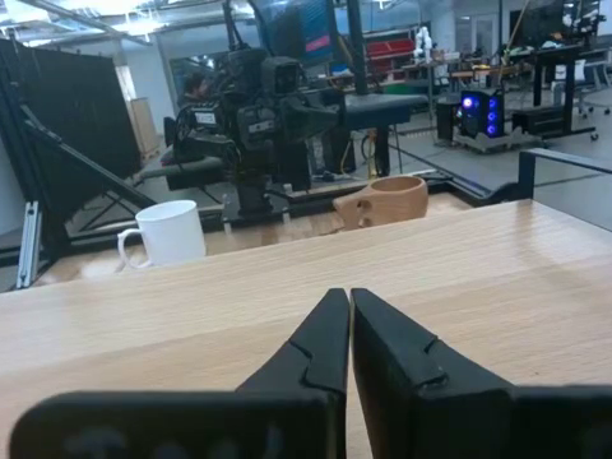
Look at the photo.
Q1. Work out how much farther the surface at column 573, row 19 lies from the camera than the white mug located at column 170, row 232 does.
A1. 290.4 cm, approximately.

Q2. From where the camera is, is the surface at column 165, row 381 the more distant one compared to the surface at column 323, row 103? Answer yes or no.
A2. No

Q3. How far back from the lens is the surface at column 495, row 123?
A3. Its depth is about 351.6 cm.

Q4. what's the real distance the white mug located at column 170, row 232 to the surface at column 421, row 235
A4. Close to 40.9 cm.

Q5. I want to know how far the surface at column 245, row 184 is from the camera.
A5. 74.2 cm or so.

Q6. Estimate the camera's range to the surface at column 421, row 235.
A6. About 23.8 cm.

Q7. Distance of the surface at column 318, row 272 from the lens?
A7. Approximately 21.0 cm.

